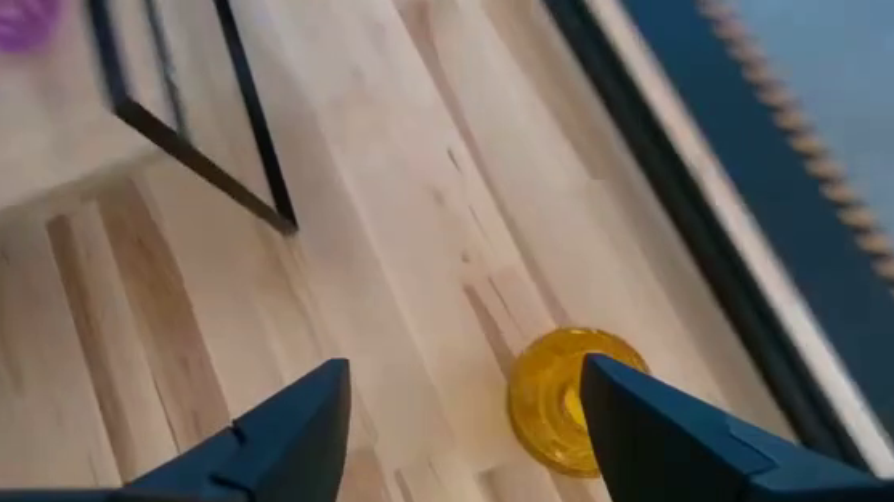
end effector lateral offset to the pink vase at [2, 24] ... left: 18.8 cm
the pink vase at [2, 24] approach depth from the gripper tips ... 14.8 cm
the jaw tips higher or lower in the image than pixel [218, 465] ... higher
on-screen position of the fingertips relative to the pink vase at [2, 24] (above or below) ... below
